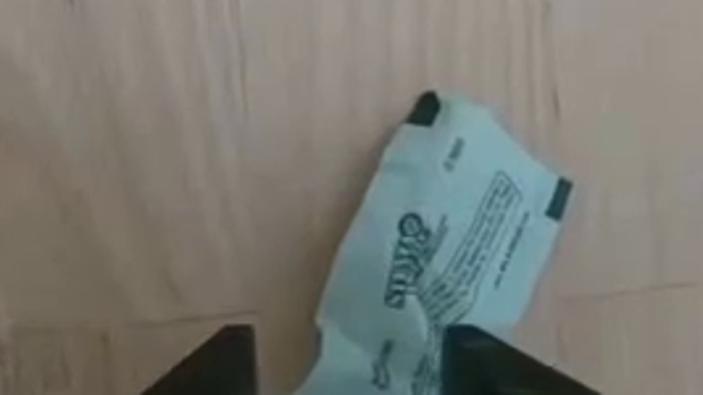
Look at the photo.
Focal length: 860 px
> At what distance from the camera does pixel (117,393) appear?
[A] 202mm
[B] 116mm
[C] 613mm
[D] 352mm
B
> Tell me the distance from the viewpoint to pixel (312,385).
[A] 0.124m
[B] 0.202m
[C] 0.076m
A
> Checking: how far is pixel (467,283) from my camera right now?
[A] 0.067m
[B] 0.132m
B
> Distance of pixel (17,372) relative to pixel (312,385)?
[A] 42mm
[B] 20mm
A
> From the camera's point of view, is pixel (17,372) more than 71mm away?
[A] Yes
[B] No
A
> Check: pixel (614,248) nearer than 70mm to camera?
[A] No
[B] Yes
A
